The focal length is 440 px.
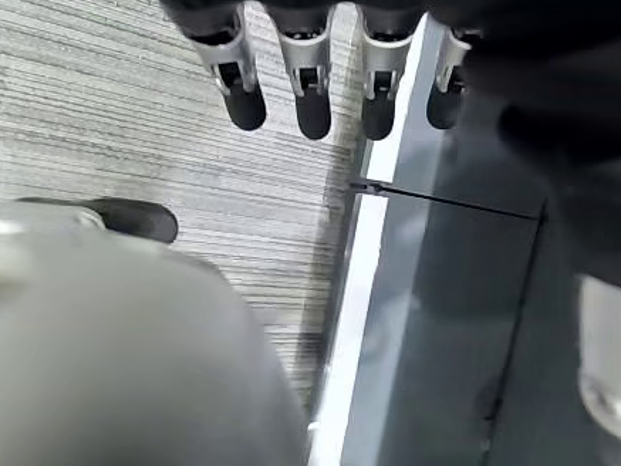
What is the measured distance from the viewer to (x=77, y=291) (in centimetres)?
15.2

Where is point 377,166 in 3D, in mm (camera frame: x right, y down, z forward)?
(85, -84, 557)

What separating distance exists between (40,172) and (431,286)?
51.1 cm

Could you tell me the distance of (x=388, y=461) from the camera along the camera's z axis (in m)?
0.647

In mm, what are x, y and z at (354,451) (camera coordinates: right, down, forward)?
(63, 306, 622)

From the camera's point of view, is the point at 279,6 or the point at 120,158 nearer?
the point at 279,6

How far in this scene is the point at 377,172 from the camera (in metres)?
0.557

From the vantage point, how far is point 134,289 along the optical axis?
0.522 feet

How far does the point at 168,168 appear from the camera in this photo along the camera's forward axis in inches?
24.78

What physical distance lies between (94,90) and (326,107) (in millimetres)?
499

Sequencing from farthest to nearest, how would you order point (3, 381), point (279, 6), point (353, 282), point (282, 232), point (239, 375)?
point (282, 232), point (353, 282), point (239, 375), point (3, 381), point (279, 6)

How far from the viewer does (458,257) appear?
0.616 meters

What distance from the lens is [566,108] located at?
0.184ft

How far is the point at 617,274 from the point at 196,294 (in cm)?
13.8

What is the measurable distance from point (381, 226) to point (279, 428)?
44.2 centimetres

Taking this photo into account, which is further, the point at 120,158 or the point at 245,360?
the point at 120,158

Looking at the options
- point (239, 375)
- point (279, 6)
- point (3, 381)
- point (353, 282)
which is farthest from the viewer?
point (353, 282)

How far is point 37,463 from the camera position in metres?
0.099

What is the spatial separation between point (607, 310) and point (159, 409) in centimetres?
10.4

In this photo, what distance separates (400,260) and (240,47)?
483 millimetres

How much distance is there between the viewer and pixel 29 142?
0.581 meters

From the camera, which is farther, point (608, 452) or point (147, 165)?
point (147, 165)

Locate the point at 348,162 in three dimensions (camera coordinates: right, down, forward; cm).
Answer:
(6.2, -11.3, 70.9)
